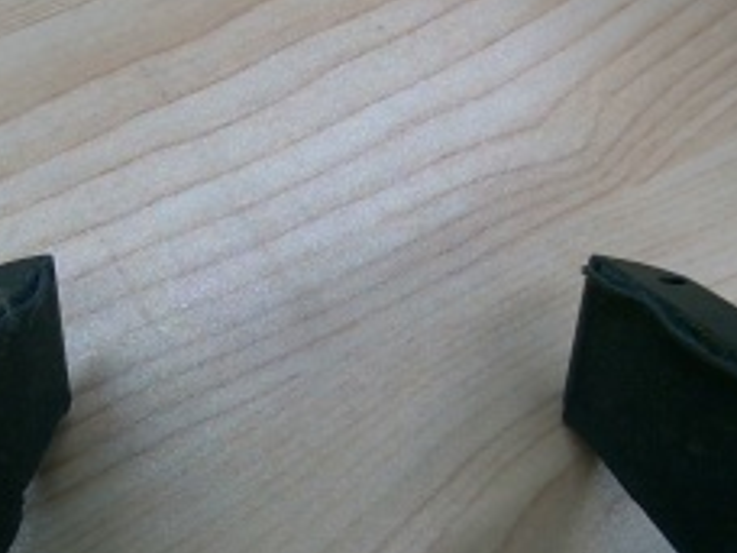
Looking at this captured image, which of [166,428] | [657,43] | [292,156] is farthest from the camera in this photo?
[657,43]

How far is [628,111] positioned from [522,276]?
1.65 inches

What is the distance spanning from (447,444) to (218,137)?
6.4cm

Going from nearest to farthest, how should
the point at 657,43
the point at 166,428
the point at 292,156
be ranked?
the point at 166,428 → the point at 292,156 → the point at 657,43

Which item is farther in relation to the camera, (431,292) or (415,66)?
(415,66)

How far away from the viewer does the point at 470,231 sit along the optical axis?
11.8 cm

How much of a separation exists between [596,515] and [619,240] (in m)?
0.04

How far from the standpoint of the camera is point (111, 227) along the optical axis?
4.26 inches

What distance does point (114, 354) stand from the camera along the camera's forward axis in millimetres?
98

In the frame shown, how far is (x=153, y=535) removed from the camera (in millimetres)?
87

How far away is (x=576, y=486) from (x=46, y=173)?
95 mm

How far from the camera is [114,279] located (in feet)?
0.34

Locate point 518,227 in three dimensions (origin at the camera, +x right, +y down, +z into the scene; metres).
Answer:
(0.024, -0.008, 0.119)

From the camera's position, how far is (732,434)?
68mm

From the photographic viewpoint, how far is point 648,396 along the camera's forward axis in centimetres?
8.0

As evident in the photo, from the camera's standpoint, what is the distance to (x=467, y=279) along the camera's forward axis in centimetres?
11.3

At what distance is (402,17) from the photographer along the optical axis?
0.457ft

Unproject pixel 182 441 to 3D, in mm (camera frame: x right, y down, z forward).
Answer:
(-26, 23, 94)

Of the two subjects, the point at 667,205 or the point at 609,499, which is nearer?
the point at 609,499

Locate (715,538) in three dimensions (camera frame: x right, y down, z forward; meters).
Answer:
(0.033, 0.025, 0.070)

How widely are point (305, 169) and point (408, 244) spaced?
0.85 inches

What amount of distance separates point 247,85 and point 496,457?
0.08m

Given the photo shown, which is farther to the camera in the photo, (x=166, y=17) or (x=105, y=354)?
(x=166, y=17)
